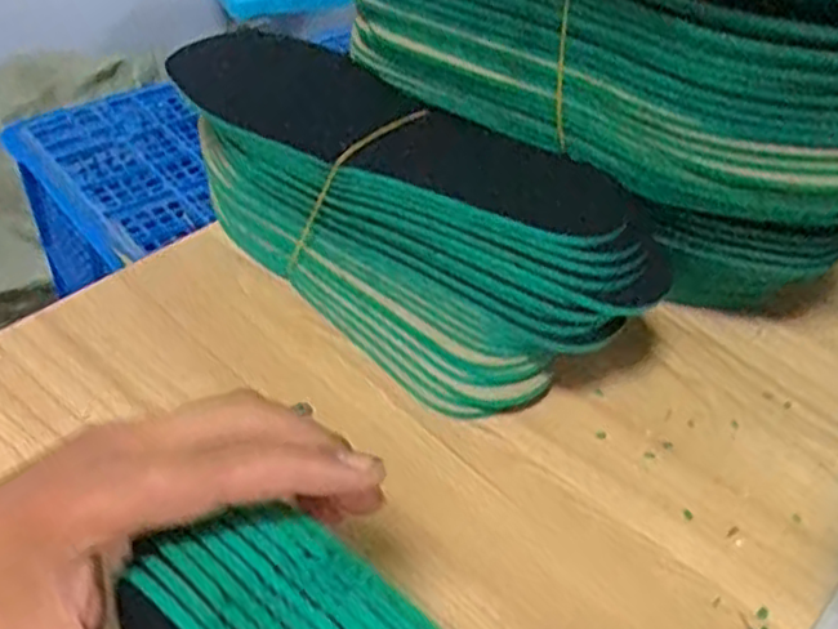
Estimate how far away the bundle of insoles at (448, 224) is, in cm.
42.7
